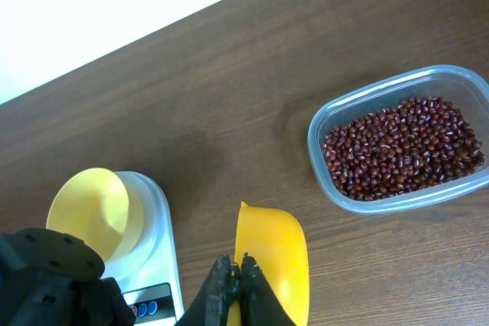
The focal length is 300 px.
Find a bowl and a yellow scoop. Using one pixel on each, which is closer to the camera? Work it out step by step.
Bowl: pixel (445, 81), depth ≈ 27.4 cm
Yellow scoop: pixel (90, 215), depth ≈ 38.5 cm
Depths: 27.4 < 38.5
Closer to the camera: bowl
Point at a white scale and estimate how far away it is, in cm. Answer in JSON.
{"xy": [144, 271], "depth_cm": 35.9}
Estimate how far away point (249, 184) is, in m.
0.375
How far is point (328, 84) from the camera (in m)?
0.383
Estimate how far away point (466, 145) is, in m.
0.271
